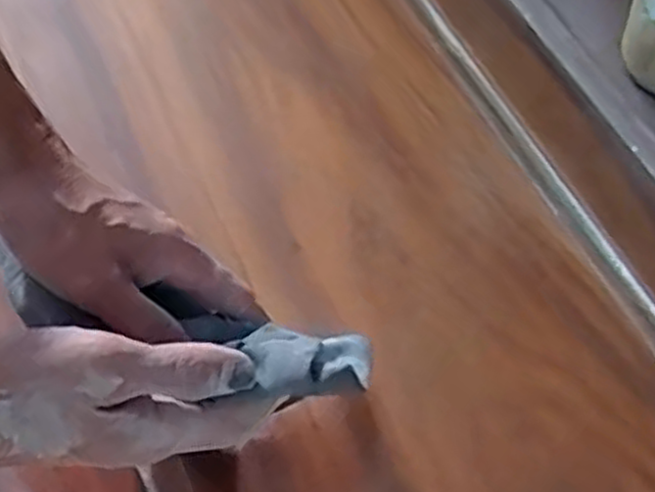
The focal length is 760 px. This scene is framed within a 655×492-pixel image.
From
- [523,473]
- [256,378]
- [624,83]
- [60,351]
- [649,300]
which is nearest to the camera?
[60,351]

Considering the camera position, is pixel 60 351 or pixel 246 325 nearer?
pixel 60 351

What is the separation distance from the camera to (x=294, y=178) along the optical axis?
21.74 inches

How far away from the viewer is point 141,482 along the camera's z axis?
459 mm

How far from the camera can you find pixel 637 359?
0.462 metres

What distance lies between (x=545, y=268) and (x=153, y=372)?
291 mm

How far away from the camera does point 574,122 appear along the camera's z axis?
560mm

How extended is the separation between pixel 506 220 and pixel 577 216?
0.166 ft

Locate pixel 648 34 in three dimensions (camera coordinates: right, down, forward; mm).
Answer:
(225, -148, 530)

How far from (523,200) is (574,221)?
1.50 inches

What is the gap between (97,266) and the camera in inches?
13.60

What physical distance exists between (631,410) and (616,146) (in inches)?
7.80

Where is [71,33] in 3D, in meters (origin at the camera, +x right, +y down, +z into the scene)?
(-0.200, -0.166, 0.635)

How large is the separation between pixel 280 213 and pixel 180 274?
0.175 meters

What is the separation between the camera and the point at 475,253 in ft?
1.687

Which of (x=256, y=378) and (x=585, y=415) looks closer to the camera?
(x=256, y=378)

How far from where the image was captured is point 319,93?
1.918ft

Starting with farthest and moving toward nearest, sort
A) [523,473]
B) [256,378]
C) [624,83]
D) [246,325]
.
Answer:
[624,83]
[523,473]
[246,325]
[256,378]

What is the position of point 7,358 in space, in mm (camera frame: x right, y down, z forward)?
(-120, 43, 295)

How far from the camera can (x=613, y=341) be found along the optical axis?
0.471 m

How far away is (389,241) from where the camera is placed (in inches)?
20.49

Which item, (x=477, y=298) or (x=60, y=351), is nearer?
(x=60, y=351)

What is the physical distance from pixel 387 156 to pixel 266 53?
13.1 cm
